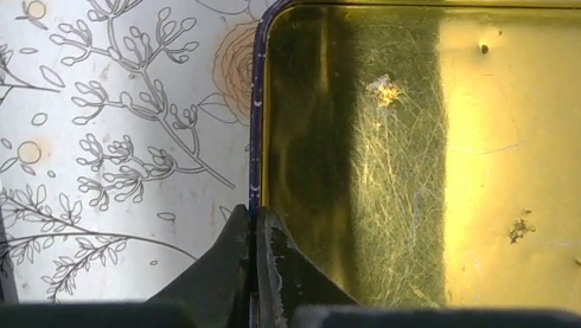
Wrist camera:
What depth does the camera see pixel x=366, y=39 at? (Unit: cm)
17.8 cm
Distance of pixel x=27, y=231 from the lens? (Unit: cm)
19.6 cm
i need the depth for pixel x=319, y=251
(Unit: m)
0.194 m
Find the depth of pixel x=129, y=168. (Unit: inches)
7.7 in
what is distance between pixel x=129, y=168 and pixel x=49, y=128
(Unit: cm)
3.5 cm
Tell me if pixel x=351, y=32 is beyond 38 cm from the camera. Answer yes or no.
no
